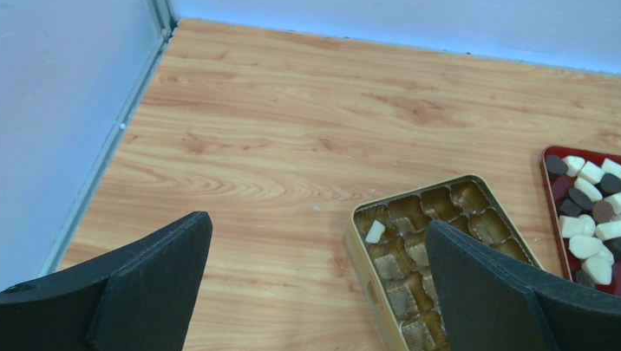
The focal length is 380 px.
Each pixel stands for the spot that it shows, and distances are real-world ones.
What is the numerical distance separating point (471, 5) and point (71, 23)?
0.597 m

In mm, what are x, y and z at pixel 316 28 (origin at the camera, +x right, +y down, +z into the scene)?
(11, -270, 687)

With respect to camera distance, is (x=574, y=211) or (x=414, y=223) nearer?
(x=414, y=223)

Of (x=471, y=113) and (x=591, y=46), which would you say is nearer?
(x=471, y=113)

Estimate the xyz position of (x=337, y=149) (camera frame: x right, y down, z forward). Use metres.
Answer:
(0.040, -0.037, 0.542)

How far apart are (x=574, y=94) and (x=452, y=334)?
26.94 inches

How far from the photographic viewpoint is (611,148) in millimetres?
569

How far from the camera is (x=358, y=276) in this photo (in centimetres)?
43.7

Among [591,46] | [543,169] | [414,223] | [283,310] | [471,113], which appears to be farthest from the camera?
[591,46]

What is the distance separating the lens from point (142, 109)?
0.567 metres

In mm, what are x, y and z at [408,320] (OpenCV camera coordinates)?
(104, 155, 394)

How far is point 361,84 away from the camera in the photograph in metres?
0.617

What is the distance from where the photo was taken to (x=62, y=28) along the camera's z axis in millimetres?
466

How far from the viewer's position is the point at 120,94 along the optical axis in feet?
1.955

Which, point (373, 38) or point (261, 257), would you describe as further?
point (373, 38)

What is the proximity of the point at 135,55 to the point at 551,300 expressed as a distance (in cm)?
69.2

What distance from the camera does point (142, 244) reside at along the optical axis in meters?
0.106

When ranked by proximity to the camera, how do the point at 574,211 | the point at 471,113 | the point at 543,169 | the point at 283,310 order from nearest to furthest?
the point at 283,310, the point at 574,211, the point at 543,169, the point at 471,113

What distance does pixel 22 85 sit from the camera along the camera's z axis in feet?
1.366

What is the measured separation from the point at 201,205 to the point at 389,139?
28.4 centimetres

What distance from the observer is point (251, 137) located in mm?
547

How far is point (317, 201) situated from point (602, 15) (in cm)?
57.1

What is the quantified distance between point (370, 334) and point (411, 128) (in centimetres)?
30.8
